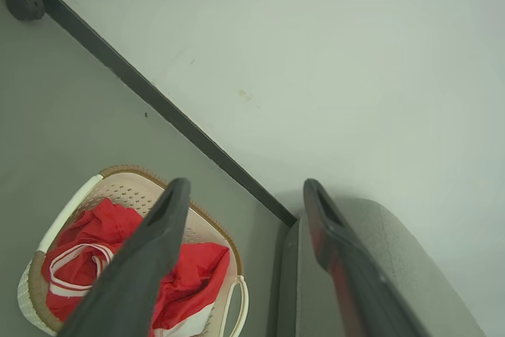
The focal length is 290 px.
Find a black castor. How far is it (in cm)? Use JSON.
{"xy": [24, 4], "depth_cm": 50.7}
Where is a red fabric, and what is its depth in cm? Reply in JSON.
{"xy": [108, 224], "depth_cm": 43.5}
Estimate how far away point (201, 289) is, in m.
0.458
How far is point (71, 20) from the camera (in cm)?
58.5
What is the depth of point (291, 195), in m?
0.847
